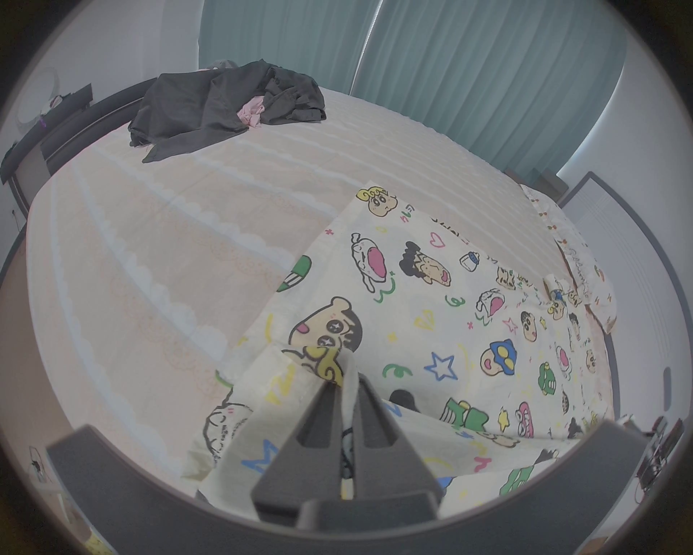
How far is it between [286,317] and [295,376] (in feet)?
0.13

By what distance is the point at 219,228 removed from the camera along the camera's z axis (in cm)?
14.3

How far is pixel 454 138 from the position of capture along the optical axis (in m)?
1.02

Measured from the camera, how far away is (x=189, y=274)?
0.12 meters

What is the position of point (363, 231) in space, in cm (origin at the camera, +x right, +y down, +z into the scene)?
(1.8, -4.5, 17.7)

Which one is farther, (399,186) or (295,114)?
(295,114)

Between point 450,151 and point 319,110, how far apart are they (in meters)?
0.53

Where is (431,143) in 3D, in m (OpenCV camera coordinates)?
(0.312, -0.483, 0.546)

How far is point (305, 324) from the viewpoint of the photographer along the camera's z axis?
0.386 ft

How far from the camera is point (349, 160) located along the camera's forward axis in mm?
269

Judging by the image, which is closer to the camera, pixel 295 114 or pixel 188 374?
pixel 188 374

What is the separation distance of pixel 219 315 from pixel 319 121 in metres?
0.48

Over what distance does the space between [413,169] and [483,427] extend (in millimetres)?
398

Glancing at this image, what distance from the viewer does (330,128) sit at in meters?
0.35

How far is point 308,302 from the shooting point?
0.418ft

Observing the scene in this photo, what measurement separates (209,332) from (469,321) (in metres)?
0.21

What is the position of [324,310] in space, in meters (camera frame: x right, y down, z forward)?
(-0.014, 0.023, 0.126)

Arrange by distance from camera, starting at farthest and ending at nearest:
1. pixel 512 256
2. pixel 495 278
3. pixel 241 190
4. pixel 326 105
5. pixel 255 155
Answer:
1. pixel 326 105
2. pixel 512 256
3. pixel 255 155
4. pixel 495 278
5. pixel 241 190

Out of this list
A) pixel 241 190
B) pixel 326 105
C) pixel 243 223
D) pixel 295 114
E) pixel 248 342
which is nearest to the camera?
pixel 248 342

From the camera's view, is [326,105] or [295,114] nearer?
[295,114]

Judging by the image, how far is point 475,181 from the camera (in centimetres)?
44.0

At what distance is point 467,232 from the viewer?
0.24 meters

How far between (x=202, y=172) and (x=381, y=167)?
26.6 cm
